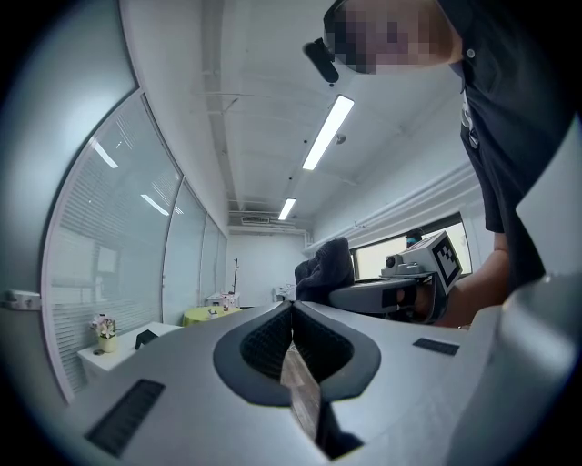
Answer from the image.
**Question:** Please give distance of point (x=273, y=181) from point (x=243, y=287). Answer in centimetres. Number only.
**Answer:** 317.8

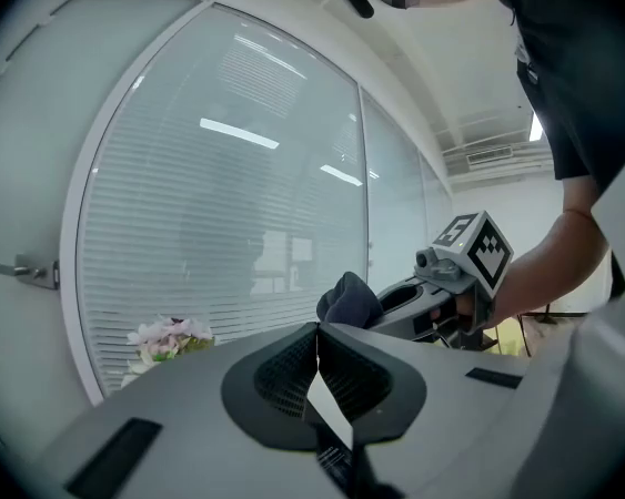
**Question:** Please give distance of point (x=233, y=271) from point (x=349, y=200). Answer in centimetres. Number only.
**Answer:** 58.5

